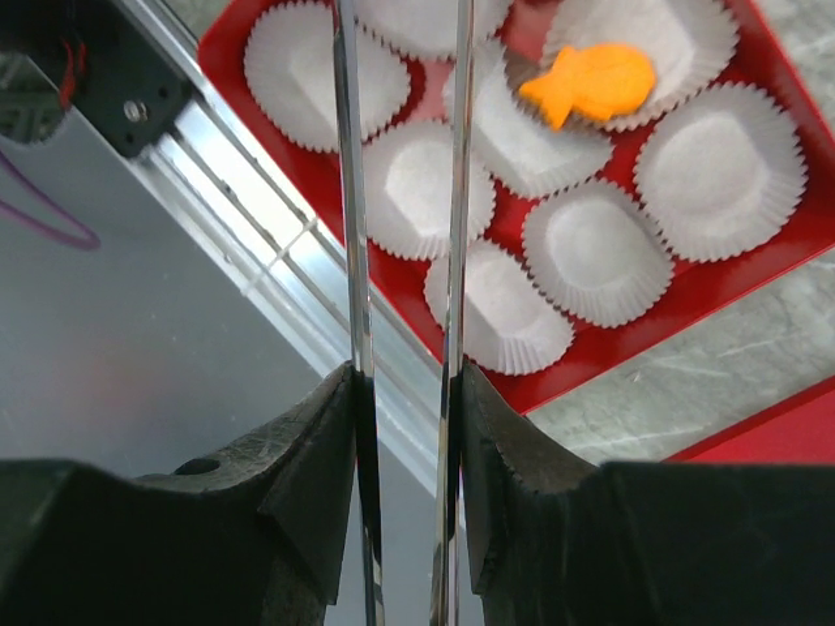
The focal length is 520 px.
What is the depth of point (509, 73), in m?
0.252
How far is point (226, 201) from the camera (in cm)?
33.7
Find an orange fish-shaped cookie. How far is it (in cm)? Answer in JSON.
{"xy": [604, 81], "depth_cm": 24.5}
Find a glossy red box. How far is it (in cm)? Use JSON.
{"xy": [706, 287], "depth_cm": 25.8}
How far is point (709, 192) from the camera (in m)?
0.270
